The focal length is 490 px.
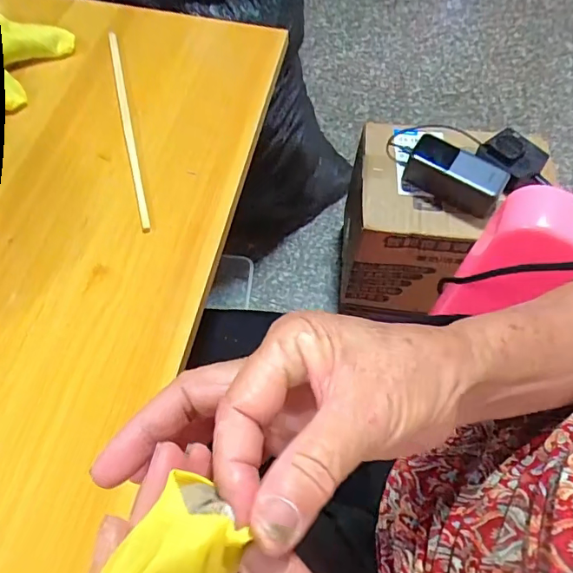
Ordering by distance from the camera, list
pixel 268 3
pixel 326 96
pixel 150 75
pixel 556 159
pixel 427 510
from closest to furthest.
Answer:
1. pixel 427 510
2. pixel 150 75
3. pixel 268 3
4. pixel 556 159
5. pixel 326 96

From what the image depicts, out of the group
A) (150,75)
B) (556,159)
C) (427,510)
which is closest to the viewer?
(427,510)

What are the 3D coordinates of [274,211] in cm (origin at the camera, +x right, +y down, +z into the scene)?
(-2.2, -14.3, 95.1)

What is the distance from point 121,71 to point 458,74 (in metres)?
1.079

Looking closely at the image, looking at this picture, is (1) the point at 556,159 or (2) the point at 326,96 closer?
(1) the point at 556,159

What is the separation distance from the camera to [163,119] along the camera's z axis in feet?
1.369

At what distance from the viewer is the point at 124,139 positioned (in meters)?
0.402

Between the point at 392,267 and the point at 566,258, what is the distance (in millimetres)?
388

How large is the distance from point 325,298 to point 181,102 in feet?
1.768

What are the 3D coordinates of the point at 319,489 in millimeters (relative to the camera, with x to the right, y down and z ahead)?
(11, 68, 161)

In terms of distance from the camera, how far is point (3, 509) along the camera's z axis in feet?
0.876

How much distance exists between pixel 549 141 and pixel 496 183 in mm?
604

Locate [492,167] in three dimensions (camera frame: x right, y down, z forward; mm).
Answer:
(278, -159, 662)

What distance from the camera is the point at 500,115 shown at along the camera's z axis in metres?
1.197

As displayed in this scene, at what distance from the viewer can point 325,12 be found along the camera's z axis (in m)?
1.459

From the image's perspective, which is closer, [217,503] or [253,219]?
[217,503]

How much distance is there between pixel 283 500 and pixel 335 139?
1.092m

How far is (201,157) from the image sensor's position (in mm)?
400

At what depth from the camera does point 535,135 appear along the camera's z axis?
114.6 centimetres

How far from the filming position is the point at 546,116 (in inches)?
46.20

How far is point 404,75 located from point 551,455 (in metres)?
1.204

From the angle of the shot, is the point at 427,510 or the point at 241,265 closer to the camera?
the point at 427,510

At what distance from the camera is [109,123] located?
413mm
